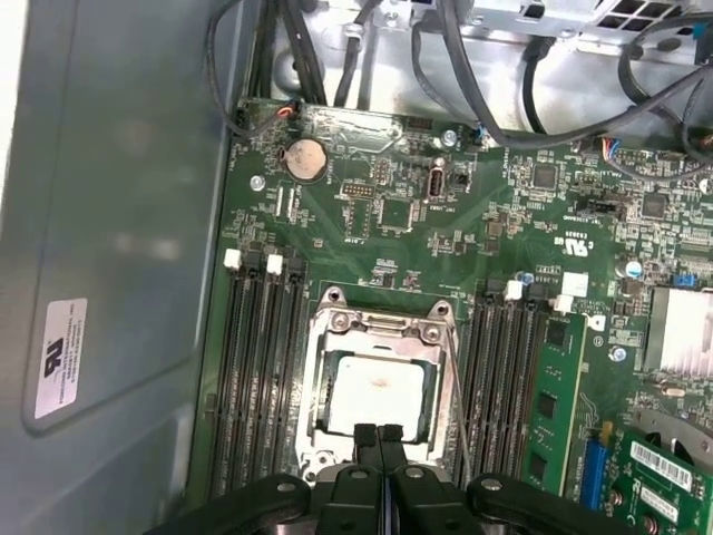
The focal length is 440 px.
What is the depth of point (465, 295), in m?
0.226
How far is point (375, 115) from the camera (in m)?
0.227
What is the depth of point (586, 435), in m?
0.226
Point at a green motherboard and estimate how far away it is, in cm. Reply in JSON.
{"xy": [368, 223], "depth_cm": 22.6}
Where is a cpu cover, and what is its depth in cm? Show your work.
Pixel: (374, 324)
Edges: (305, 377), (452, 395)
Size in the image = sqrt((452 - 305)^2 + (395 - 377)^2) = 148 px
Actual size: about 7.5 cm
Depth = focal length * actual size / size in the image = 440 * 7.5 / 148 = 22.3 cm
